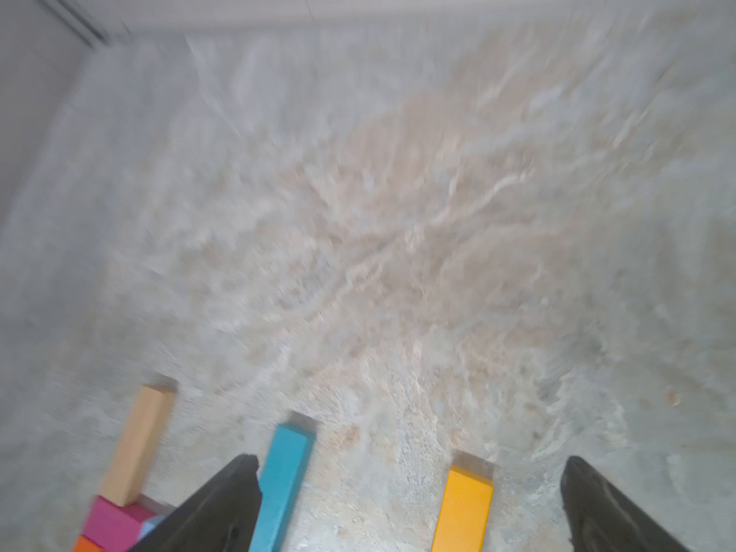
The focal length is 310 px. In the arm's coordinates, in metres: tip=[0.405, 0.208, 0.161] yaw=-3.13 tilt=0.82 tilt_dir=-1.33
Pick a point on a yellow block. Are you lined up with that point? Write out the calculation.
Yellow block: at (461, 527)
Spot straight below the gripper: (454, 432)
Offset right in the image ≈ 0.002 m
Offset up in the image ≈ -0.051 m
Image right, in the arm's axes = (cos(yaw), sin(yaw)) = (cos(-3.13), sin(-3.13)) = (-1.000, -0.012)
Image up, in the arm's axes = (-sin(yaw), cos(yaw)) = (0.012, -1.000)
Move = offset right · image right + offset up · image up = 0.002 · (-1.000, -0.012) + (-0.051) · (0.012, -1.000) = (-0.003, 0.051) m
Goal = tip + move = (0.405, 0.208) + (-0.003, 0.051) = (0.402, 0.259) m
Length of the move = √((-0.003)² + 0.051²) = 0.051 m
Lined up (within 0.02 m)? 0.051 ≥ 0.02, so no
